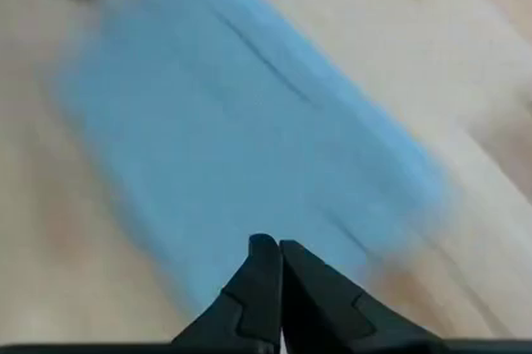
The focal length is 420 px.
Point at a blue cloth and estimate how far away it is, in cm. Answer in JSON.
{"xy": [256, 124], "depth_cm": 23.9}
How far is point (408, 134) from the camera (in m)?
0.203
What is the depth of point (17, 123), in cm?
32.9
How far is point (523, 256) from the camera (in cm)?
17.5
